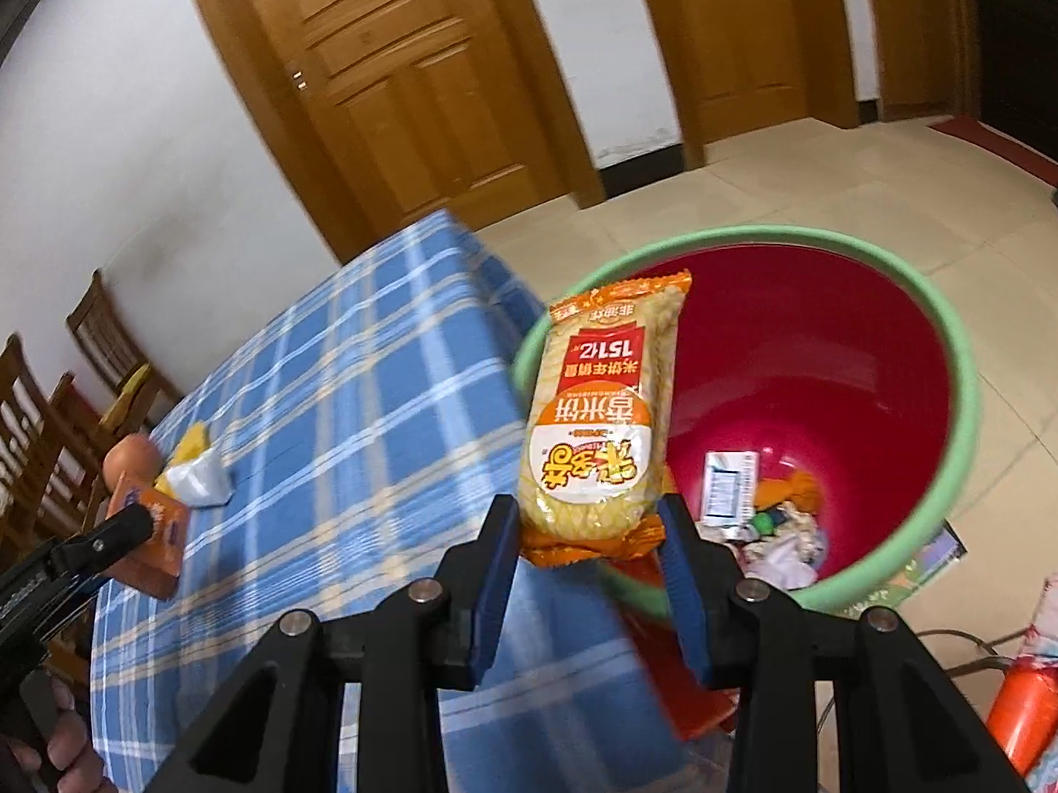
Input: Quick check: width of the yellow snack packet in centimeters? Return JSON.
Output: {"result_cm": 4.0}
